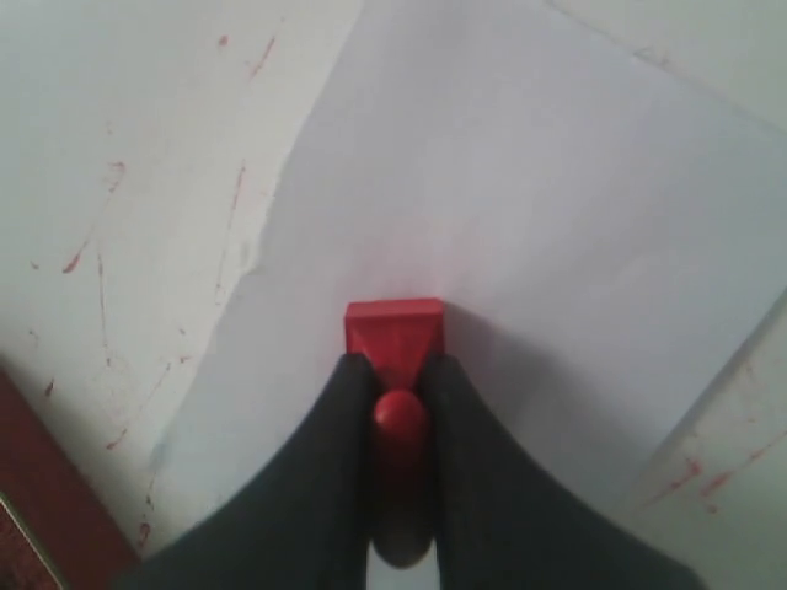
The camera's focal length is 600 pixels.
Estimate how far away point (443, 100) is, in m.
0.14
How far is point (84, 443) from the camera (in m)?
0.18
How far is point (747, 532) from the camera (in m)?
0.13
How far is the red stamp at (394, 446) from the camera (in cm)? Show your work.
Actual size ~ 5.0 cm
Endpoints: (394, 300), (394, 564)
Size in the image = 564 - 300 = 264 px
Distance = focal length * actual size / size in the image = 600 * 5.0 / 264 = 11.4 cm
